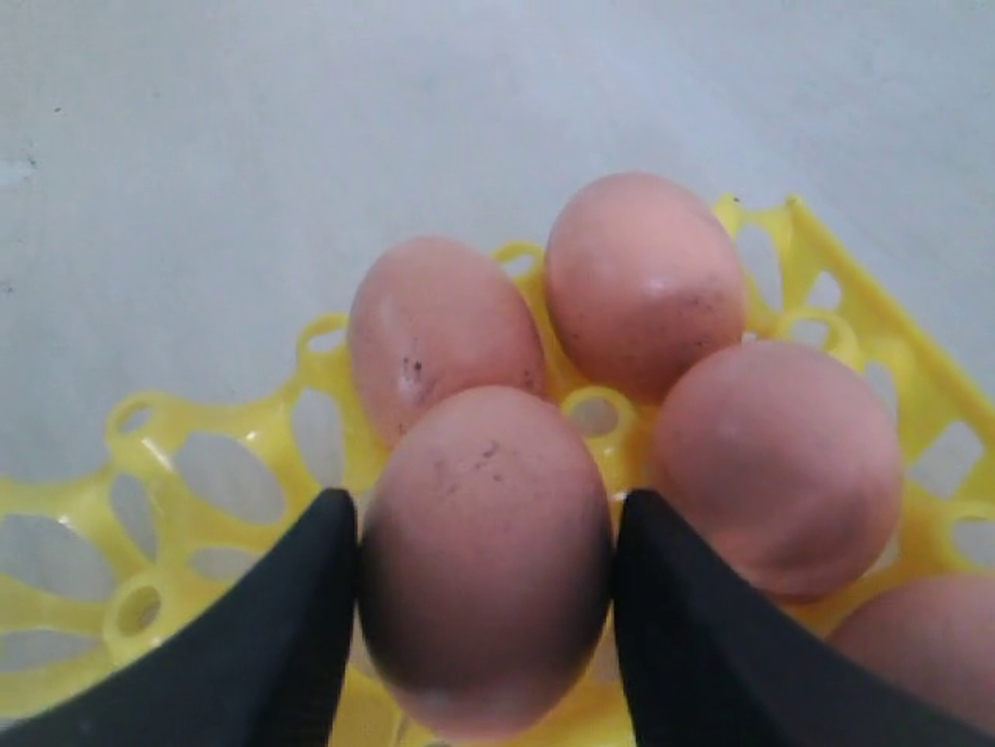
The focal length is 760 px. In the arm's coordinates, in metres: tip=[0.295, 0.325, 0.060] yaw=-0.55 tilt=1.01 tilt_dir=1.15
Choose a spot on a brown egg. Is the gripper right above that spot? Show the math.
Brown egg: at (484, 561)
Spot straight below the gripper: (492, 545)
Gap right in the image ≈ 0.003 m
Gap up in the image ≈ -0.011 m
Image right, in the arm's axes = (cos(yaw), sin(yaw)) = (cos(-0.55), sin(-0.55)) = (0.853, -0.523)
Image up, in the arm's axes = (-sin(yaw), cos(yaw)) = (0.523, 0.853)
Move = gap right × image right + gap up × image up = 0.003 × (0.853, -0.523) + (-0.011) × (0.523, 0.853) = (-0.003, -0.011) m
New position = tip + move = (0.295, 0.325) + (-0.003, -0.011) = (0.292, 0.314) m
Distance to move = √((-0.003)² + (-0.011)²) = 0.011 m
Lined up (within 0.02 m)? 0.011 < 0.02, so yes
